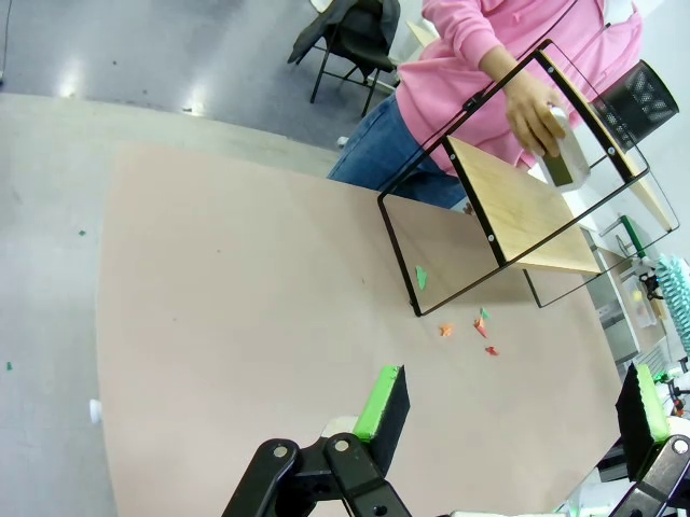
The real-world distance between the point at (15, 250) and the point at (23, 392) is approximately 16.9 inches.
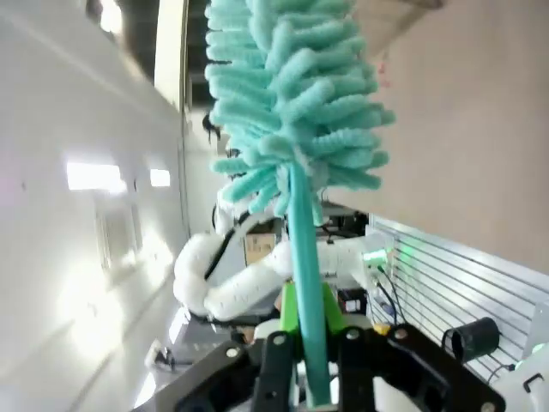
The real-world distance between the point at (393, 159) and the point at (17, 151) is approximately 78.7 inches.
